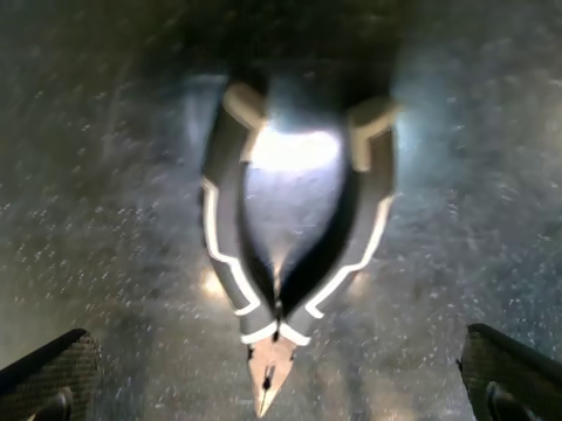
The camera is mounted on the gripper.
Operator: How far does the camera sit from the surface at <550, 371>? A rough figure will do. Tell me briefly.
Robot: Its depth is about 70 millimeters.
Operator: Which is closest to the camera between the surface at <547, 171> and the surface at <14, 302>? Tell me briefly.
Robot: The surface at <547, 171> sits closer.
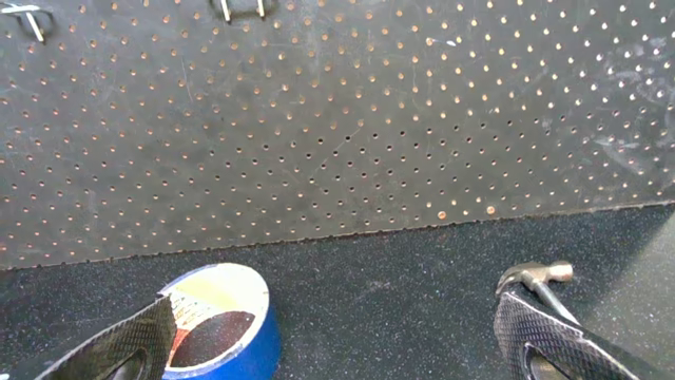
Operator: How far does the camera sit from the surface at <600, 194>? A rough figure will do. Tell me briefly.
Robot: Its depth is about 344 millimeters.
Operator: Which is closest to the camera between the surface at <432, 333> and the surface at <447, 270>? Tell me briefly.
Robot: The surface at <432, 333> sits closer.
